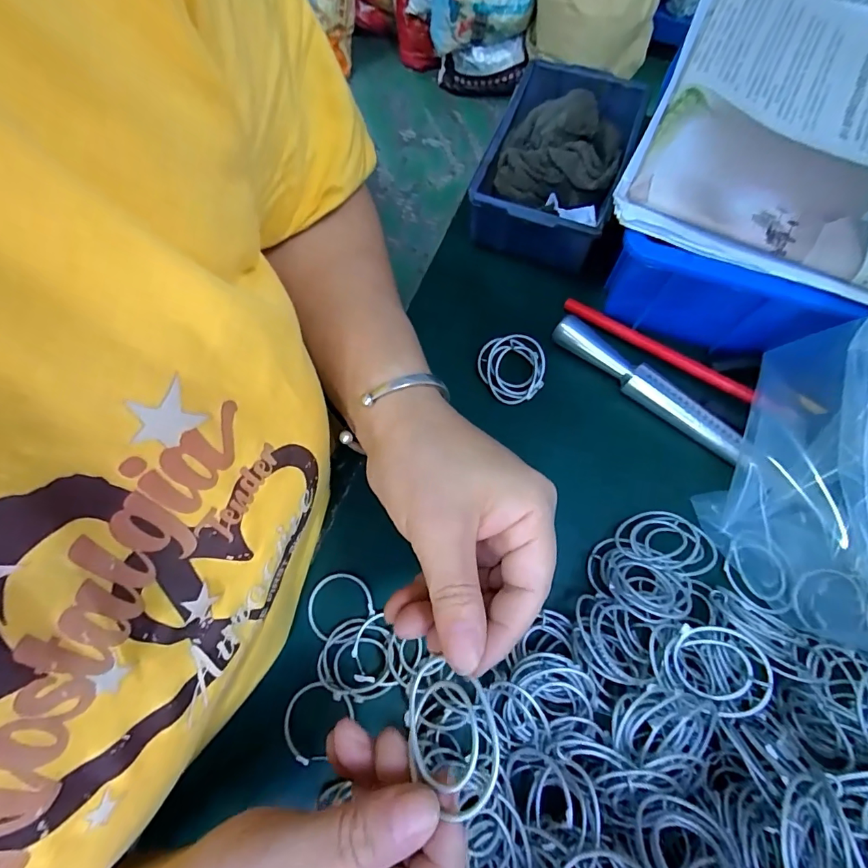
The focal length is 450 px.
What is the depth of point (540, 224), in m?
0.30
